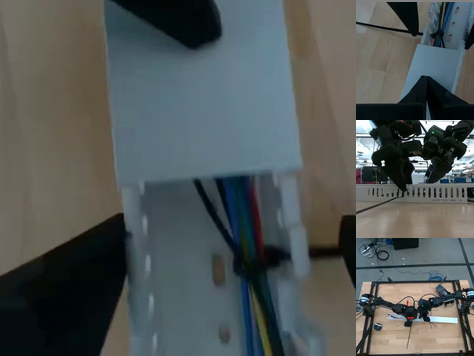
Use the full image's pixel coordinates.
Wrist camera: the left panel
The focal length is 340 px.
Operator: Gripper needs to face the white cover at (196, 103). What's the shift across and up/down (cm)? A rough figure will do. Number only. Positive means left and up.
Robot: [1, 4]
